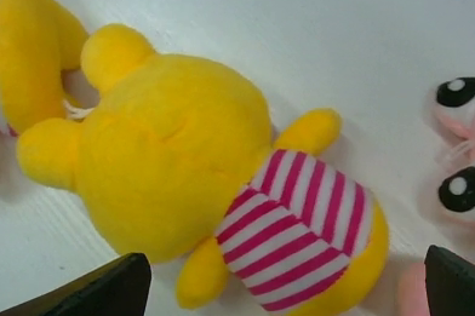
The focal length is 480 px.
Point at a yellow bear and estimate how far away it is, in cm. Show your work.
Location: (175, 167)
Edges: (47, 119), (384, 262)
Apparent span = √((384 − 47)² + (262 − 119)²) = 366 px
True span ≈ 19.5 cm
Distance = focal length × true span ÷ apparent span = 480 × 19.5 ÷ 366 = 25.6 cm
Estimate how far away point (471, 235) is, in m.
0.310
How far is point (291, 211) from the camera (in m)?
0.236
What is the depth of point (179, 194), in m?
0.236
